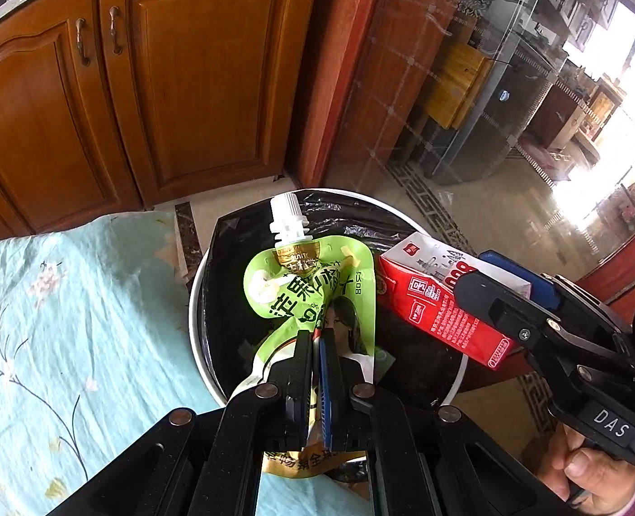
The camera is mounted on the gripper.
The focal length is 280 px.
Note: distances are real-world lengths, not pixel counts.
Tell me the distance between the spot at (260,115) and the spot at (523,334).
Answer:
29.4 in
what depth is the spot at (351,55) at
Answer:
18.8 in
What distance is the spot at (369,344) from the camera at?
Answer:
4.9 in
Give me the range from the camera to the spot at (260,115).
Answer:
26.2 in
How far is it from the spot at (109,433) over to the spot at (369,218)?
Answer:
10.6 in
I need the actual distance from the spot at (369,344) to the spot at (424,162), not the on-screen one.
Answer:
16.2 in
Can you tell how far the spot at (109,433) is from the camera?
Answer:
4.9 in
